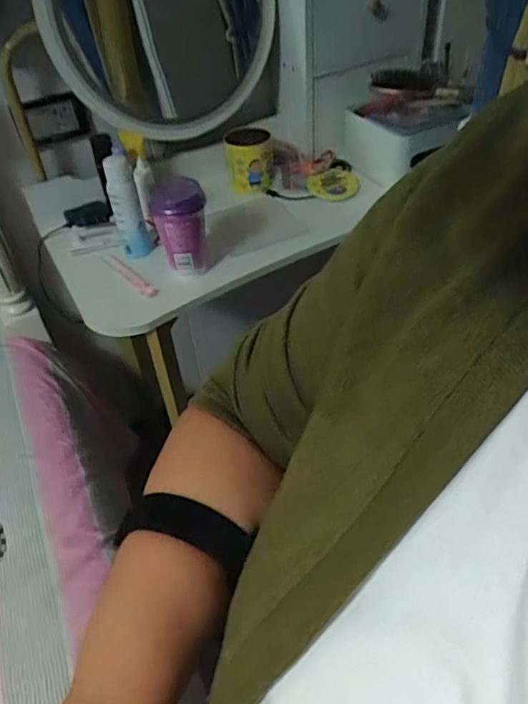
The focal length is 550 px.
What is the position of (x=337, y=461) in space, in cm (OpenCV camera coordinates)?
(3.0, 4.5, 22.8)

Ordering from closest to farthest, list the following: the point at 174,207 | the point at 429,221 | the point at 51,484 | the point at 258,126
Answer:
1. the point at 429,221
2. the point at 174,207
3. the point at 51,484
4. the point at 258,126

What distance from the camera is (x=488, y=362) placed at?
0.578 feet

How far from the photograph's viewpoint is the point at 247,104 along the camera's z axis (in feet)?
3.596

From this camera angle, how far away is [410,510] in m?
0.189

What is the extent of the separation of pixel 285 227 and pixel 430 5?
574 millimetres

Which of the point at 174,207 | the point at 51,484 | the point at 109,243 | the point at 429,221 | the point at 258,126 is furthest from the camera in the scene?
the point at 258,126

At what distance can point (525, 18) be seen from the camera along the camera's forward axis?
2.375 ft

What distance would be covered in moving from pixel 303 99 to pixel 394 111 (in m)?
0.181

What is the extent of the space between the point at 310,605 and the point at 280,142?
1015 millimetres

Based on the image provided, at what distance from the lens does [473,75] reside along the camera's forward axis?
1103 mm

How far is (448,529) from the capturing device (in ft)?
0.594

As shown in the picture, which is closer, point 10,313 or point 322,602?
point 322,602

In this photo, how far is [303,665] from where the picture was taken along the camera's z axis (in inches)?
8.16

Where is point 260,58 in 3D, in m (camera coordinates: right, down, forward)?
(-0.008, -0.573, 1.081)

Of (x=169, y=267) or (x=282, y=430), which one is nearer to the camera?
(x=282, y=430)

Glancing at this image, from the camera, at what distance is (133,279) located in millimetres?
854

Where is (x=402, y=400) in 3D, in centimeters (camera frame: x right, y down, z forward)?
(5.0, 1.8, 20.1)

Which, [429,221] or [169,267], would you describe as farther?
[169,267]

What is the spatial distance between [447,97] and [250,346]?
91.5cm

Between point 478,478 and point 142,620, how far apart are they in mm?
176

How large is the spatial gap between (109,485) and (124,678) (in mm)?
689

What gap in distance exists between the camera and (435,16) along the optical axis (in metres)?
1.109
